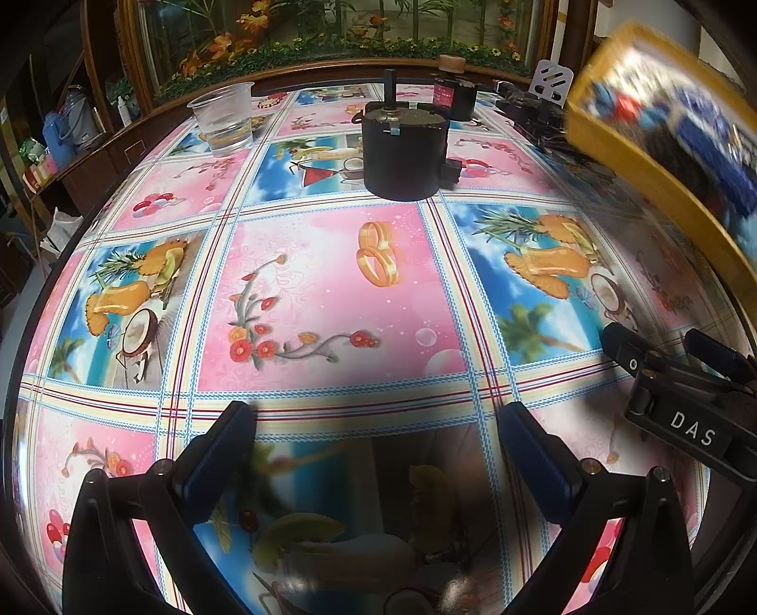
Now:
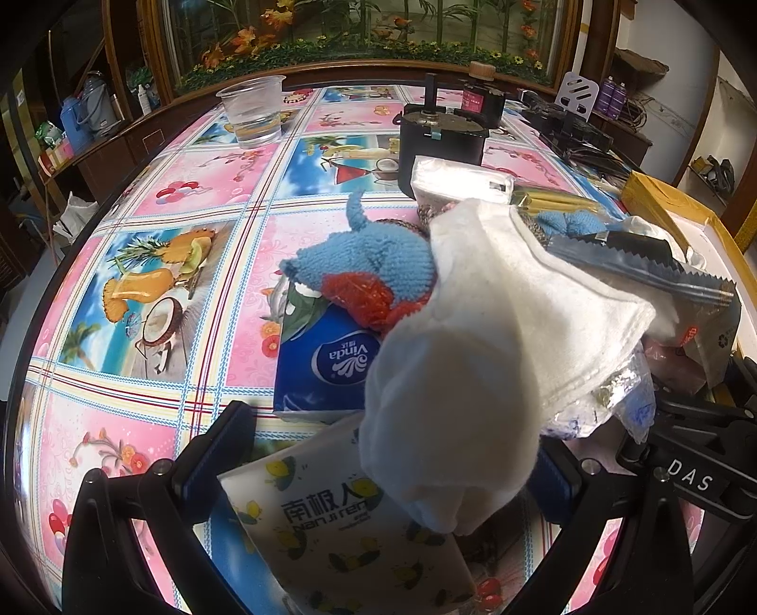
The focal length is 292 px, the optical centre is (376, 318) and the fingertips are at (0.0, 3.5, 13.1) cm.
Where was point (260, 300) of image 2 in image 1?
[228, 306]
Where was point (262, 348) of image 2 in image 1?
[230, 353]
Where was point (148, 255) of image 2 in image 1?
[126, 269]
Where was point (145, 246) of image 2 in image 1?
[123, 260]
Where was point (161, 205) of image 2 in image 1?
[138, 218]
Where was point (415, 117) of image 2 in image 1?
[376, 114]
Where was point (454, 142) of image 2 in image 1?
[415, 136]
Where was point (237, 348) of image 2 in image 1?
[207, 354]
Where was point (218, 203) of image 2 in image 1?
[191, 213]
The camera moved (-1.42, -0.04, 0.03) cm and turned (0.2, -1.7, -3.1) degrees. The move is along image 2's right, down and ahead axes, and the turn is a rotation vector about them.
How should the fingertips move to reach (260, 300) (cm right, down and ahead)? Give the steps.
Same point in image 1: (228, 306)
Lens distortion: too large to triangulate
Depth ≈ 14.7 cm
Right of the camera ≈ -6.2 cm
Down from the camera ≈ -1.0 cm
From the fingertips = (right, down, depth) - fingertips = (-6.2, -1.0, 14.7) - (0.0, 3.5, 13.1) = (-6.2, -4.5, 1.6) cm
Between the fingers? no
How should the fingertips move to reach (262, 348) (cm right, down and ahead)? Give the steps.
Same point in image 1: (230, 353)
Lens distortion: too large to triangulate
Depth ≈ 13.1 cm
Right of the camera ≈ -5.5 cm
Down from the camera ≈ 1.4 cm
From the fingertips = (right, down, depth) - fingertips = (-5.5, 1.4, 13.1) - (0.0, 3.5, 13.1) = (-5.5, -2.1, 0.0) cm
Between the fingers? no
